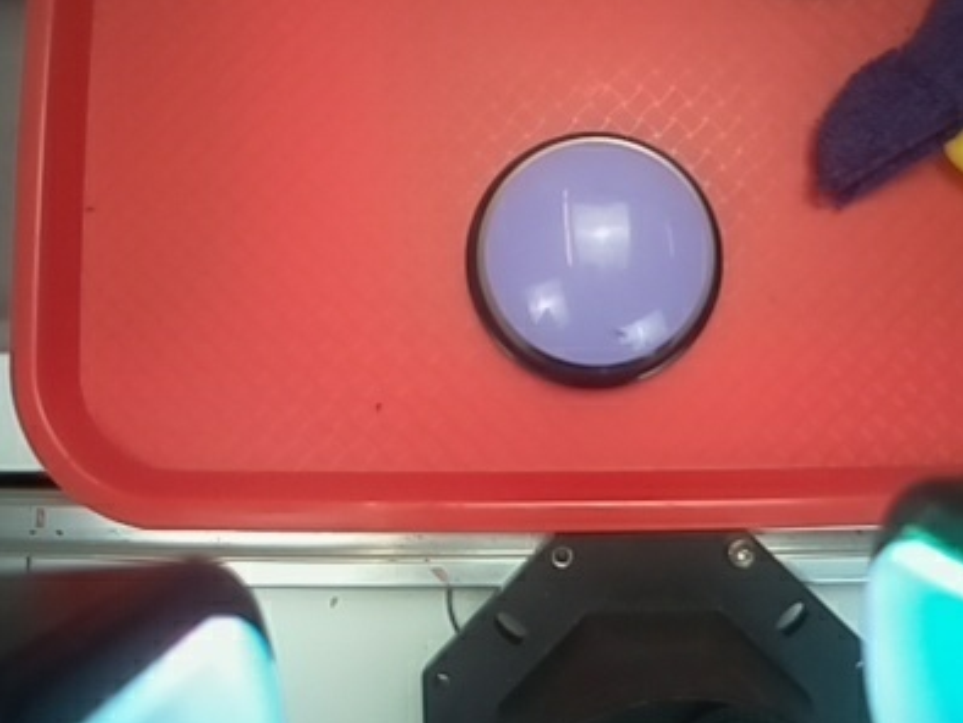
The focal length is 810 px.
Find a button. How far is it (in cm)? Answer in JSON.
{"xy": [592, 255], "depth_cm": 25.4}
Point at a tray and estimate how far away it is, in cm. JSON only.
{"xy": [284, 18], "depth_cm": 29.0}
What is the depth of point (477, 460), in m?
0.284
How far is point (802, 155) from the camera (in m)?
0.291
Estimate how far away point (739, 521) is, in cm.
27.0
